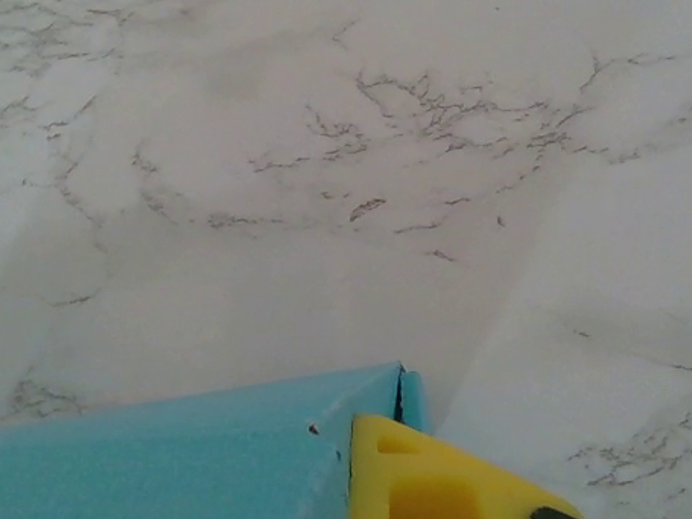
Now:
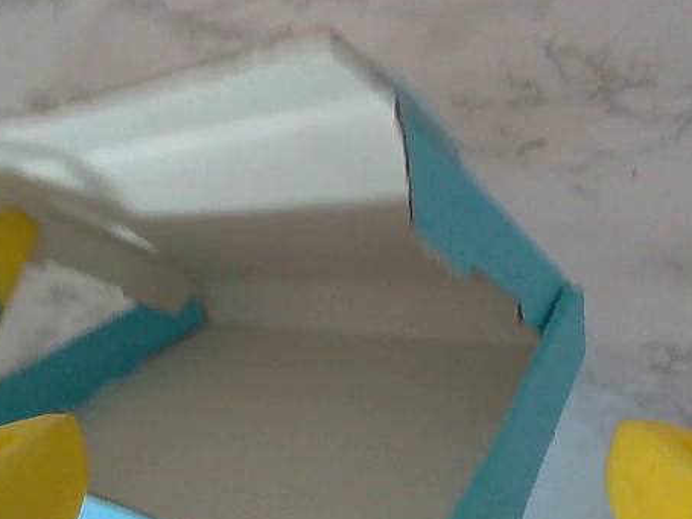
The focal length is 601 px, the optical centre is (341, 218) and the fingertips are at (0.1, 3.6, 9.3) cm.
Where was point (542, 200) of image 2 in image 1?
[396, 277]
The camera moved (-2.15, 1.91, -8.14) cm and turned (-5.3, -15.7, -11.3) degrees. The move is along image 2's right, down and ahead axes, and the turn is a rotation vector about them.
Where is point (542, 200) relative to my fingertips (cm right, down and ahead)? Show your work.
In image 1: (396, 277)
Lens distortion: small
Without the rotation = (396, 277) rotated by (5.3, 15.7, 11.3) degrees = (561, 250)
Disparity in y = 250 - 200 = 50 px
Pixels from centre = 250 - 218 = 32 px
Depth = (focal length × move down - pixels from centre × move ahead) / disparity = (601 × 1.91 - 32 × (-8.14)) / 50 = (1147.91 - (-260.48)) / 50 = 1408.39 / 50 = 28.2 cm
Right of the camera = (x - centre x) × depth / focal length = (542 - 341) × 28.2 / 601 = 9.4 cm
Down from the camera = (y - centre y) × depth / focal length = (200 - 218) × 28.2 / 601 = -0.8 cm
From the fingertips = (right, down, depth) - fingertips = (9.4, -0.8, 28.2) - (0.1, 3.6, 9.3) = (9.3, -4.4, 18.9) cm
Between the fingers? no
